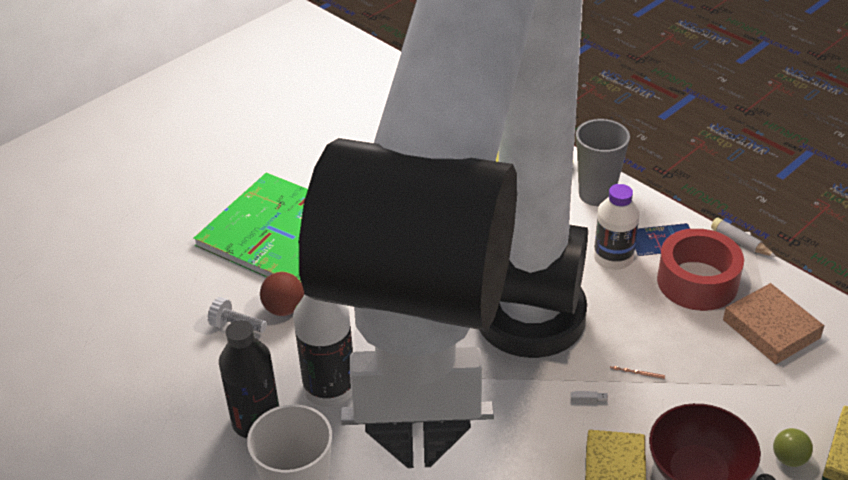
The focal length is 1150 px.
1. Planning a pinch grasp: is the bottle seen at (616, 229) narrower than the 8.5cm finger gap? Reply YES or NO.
YES
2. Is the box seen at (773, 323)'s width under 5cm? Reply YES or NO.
NO
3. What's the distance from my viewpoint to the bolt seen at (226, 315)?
about 146cm
